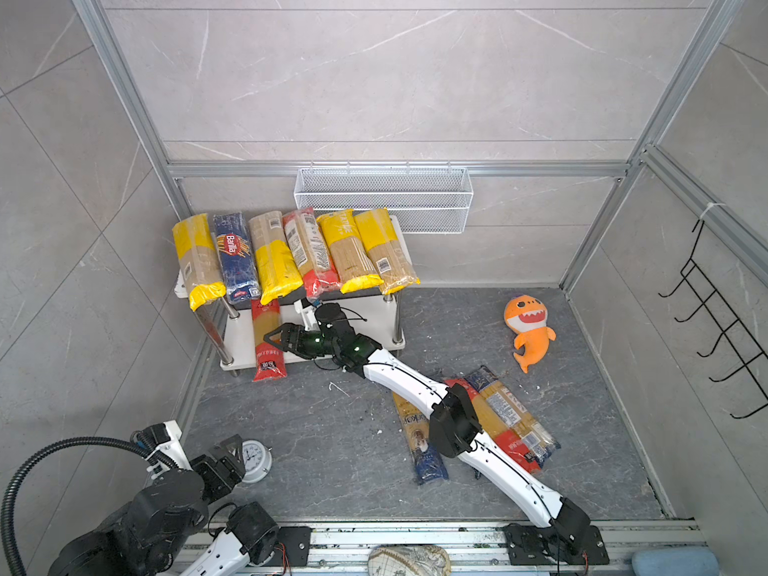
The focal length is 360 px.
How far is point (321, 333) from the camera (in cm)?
80.2
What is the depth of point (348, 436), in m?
0.91
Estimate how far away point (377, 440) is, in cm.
89.7
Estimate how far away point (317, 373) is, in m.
1.02
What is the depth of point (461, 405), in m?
0.69
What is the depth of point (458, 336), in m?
1.11
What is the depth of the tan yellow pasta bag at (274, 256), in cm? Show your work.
Edge pixels: (254, 261), (293, 252)
True size ≈ 8.4 cm
Apparent size = √((293 − 254)² + (261 − 252)²) = 40 px
Distance from the camera = focal length × true size / apparent size = 360 × 8.4 / 40 = 75.6 cm
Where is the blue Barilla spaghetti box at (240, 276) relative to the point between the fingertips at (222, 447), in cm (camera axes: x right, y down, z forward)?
0.3, -30.6, 7.7
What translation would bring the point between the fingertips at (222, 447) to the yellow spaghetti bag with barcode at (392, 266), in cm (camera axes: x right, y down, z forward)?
30.1, -32.9, 10.8
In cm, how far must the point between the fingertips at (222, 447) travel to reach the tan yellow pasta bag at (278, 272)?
33.8
